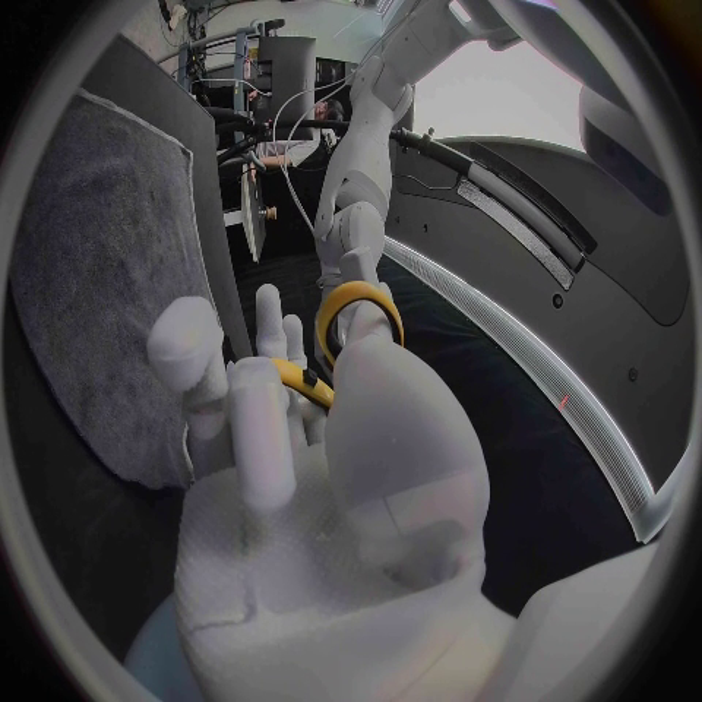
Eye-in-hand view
Measured from the camera, the spot at [461, 344] is 136 cm away.
The picture puts the spot at [493, 274] at a depth of 126 cm.
From the viewpoint of this photo, the spot at [291, 288] is 176 cm away.
From where the picture was taken, the spot at [493, 322] is about 135 cm away.
From the viewpoint of this photo, the spot at [467, 236] is 141 cm away.
In this image, the depth of the spot at [335, 220] is roughly 23 cm.
The 3D distance between the spot at [467, 236] and the spot at [493, 274] comes to 36 cm.
